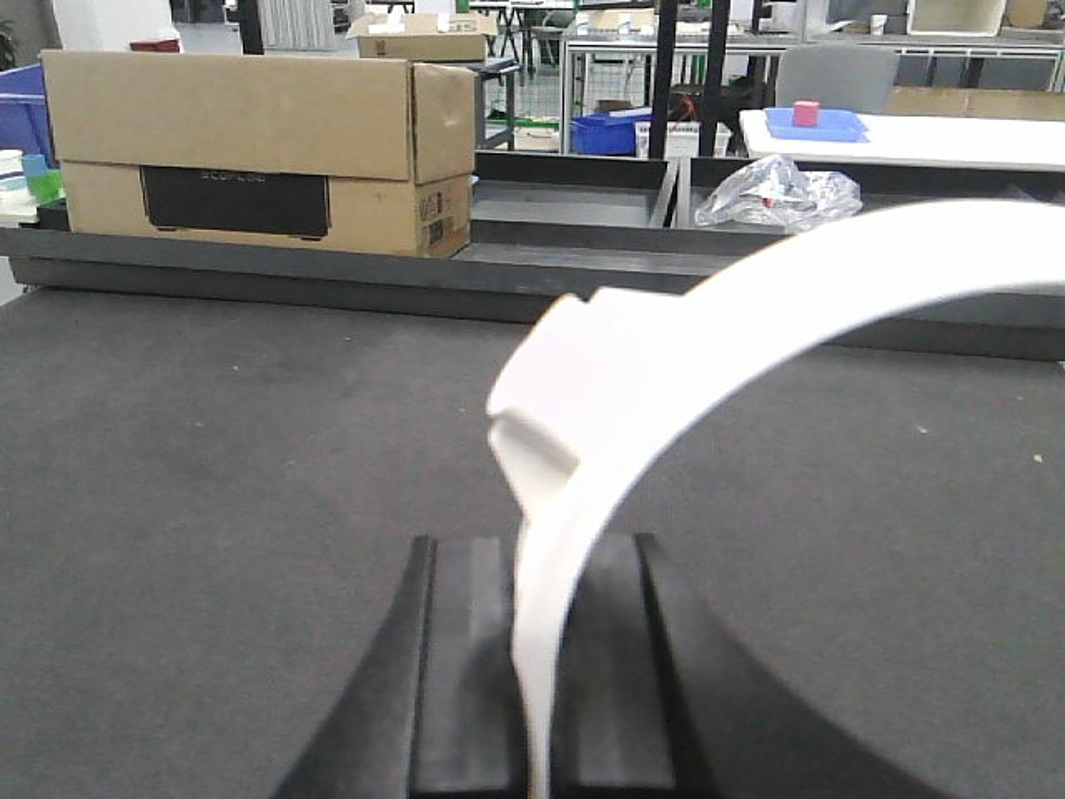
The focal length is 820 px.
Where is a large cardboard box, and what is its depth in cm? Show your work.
Pixel: (278, 150)
Opposite edges: (55, 142), (474, 160)
Apparent size = √((474 - 55)² + (160 - 142)²) = 419 px
Actual size ≈ 50.5 cm
Distance = focal length × actual size / apparent size = 820 × 50.5 / 419 = 98.8 cm
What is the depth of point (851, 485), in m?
0.690
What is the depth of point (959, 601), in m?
0.570
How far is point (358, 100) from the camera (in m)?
0.918
